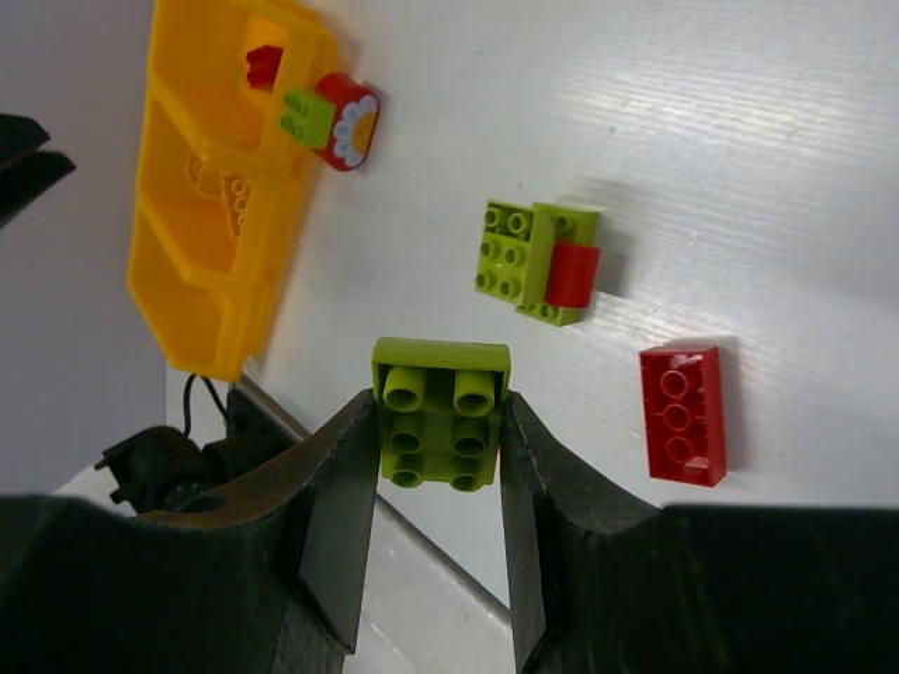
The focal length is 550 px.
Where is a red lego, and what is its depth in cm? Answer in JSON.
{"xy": [681, 378], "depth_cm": 25.9}
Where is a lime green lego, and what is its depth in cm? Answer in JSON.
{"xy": [441, 392], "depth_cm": 13.4}
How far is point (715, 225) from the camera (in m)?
0.257
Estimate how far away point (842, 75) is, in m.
0.216
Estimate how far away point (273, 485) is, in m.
0.083
